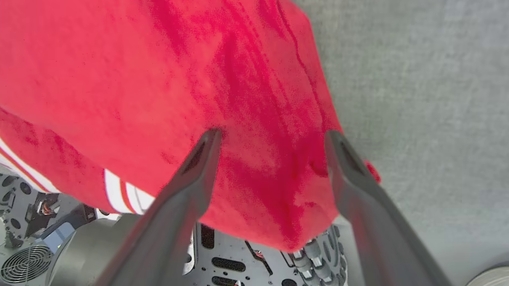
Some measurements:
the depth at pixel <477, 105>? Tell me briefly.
10cm or so.

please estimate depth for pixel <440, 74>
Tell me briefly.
10cm.

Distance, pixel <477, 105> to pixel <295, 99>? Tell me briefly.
Estimated: 8cm.

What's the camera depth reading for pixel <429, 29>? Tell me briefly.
Depth: 9cm.

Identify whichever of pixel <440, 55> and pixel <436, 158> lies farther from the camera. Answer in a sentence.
Pixel <436, 158> is deeper.

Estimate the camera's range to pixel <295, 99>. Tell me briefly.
About 11cm from the camera.

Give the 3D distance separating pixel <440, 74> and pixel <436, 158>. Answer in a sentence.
It comes to 4cm.

